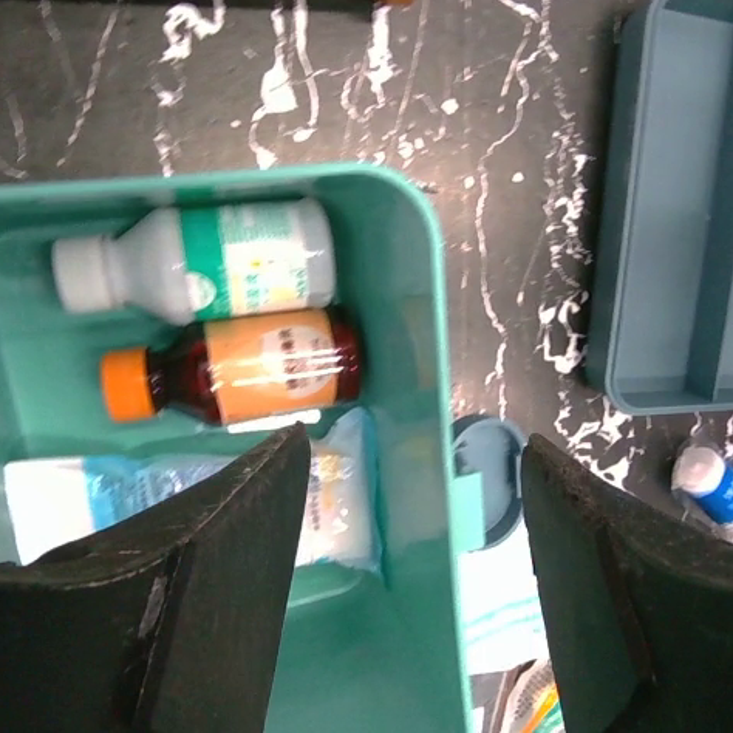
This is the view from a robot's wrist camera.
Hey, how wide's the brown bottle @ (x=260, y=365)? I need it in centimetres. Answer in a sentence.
A gripper closing on the brown bottle @ (x=260, y=365) needs an opening of about 4.0 centimeters.
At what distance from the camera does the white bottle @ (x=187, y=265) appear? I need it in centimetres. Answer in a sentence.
Looking through the camera, the white bottle @ (x=187, y=265) is about 21.9 centimeters away.
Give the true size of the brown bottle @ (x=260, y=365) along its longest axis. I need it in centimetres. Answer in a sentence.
In real life, the brown bottle @ (x=260, y=365) is about 9.9 centimeters long.
